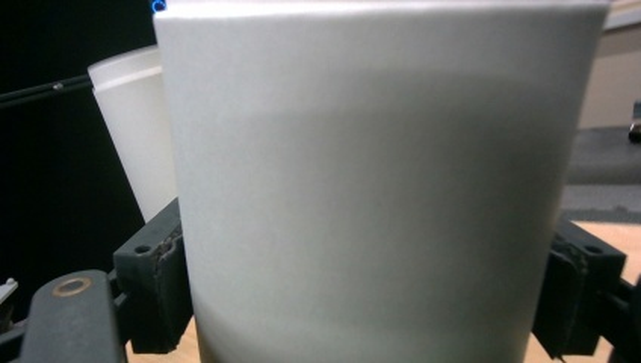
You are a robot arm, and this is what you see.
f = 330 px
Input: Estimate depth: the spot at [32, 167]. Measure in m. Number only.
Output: 1.121
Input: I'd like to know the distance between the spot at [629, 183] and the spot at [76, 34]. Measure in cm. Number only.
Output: 224.6
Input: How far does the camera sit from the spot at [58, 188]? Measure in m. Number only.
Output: 1.183
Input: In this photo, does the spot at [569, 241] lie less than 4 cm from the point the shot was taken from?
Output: Nope.
